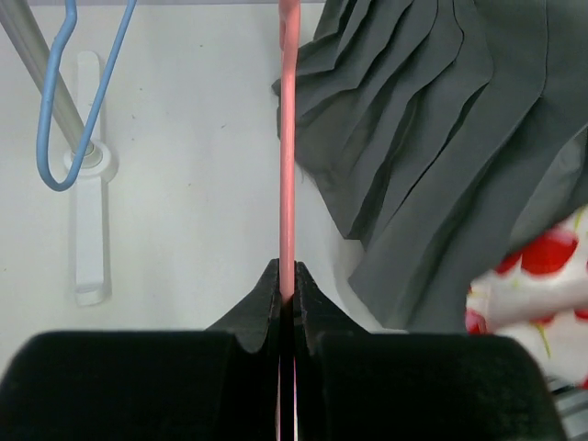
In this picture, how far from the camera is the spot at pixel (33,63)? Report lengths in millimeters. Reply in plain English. Seen from the camera, the spot at pixel (33,63) lies at a depth of 302 millimeters.
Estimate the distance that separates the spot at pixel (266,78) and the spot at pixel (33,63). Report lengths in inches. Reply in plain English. A straight line from the spot at pixel (266,78) to the spot at pixel (33,63) would be 13.6 inches long.
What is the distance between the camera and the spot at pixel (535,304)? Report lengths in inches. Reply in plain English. The spot at pixel (535,304) appears at a camera distance of 9.9 inches.
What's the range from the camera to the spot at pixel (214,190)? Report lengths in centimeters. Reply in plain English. The spot at pixel (214,190) sits 48.8 centimeters from the camera.
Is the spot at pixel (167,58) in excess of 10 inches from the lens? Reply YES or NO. YES
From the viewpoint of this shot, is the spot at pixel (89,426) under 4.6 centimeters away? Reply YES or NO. YES
